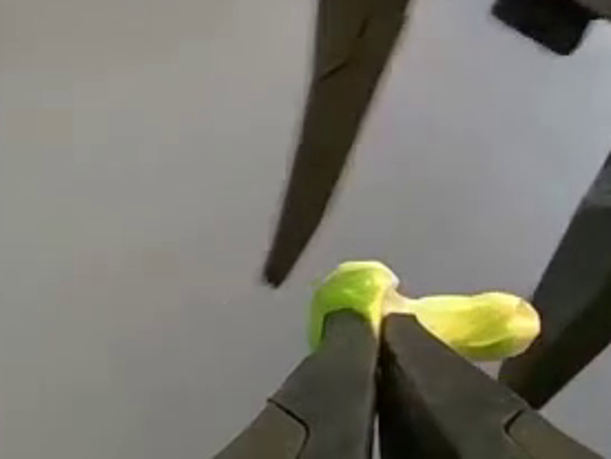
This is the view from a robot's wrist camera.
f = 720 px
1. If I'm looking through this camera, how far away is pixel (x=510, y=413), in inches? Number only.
3.0
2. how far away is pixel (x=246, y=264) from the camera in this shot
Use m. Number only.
0.265
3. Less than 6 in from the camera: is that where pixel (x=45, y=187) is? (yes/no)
no
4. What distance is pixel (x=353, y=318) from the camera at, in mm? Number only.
109
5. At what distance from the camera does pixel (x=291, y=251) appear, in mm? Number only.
127
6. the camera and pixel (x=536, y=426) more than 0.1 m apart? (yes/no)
no
